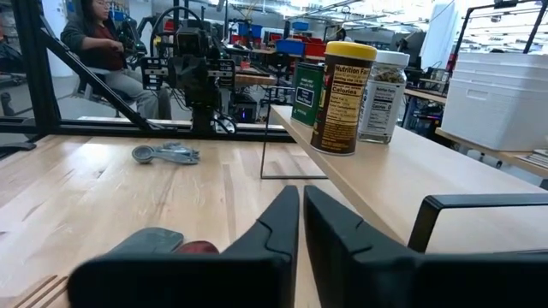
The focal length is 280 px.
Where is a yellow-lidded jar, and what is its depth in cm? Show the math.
Pixel: (351, 56)
Edges: (334, 153), (352, 42)
Apparent span = √((352 - 334)² + (153 - 42)²) = 112 px
Physical span ≈ 10.4 cm
Depth = focal length · physical span / apparent span = 280 · 10.4 / 112 = 26.0 cm
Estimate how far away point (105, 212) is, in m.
0.39
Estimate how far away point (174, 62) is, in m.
0.48
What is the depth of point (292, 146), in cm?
75.1
